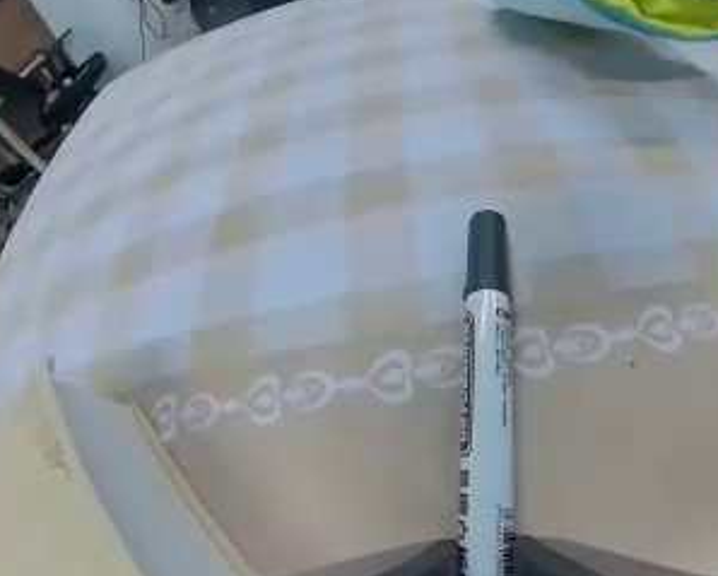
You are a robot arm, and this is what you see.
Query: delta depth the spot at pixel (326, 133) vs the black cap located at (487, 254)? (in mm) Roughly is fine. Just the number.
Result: 92
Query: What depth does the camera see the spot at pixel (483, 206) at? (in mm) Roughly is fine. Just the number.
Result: 167
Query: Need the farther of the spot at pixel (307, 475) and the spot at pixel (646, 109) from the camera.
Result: spot at pixel (646, 109)
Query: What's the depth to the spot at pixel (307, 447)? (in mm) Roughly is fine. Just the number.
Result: 128
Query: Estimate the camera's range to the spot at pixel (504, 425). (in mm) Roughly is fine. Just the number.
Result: 108
